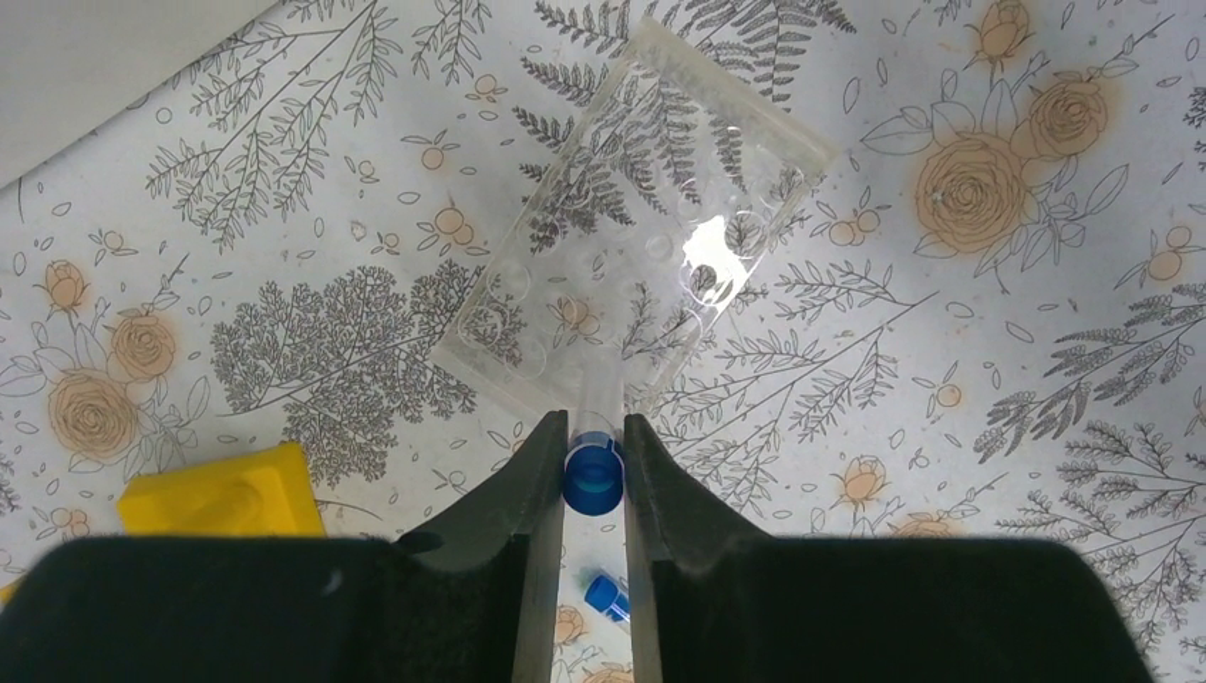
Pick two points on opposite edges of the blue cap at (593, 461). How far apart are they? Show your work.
Actual span ≈ 1.8 cm
Edge pixels: (593, 431), (593, 515)
Apparent span = 515 - 431 = 84 px
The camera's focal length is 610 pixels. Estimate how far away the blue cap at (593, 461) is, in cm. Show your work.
Depth = focal length × actual span / apparent span = 610 × 1.8 / 84 = 13.1 cm
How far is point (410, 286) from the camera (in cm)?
24.2
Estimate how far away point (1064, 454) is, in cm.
24.0
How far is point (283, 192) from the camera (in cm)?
23.8
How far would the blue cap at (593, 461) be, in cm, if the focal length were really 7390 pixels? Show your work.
Depth = focal length × actual span / apparent span = 7390 × 1.8 / 84 = 158.4 cm
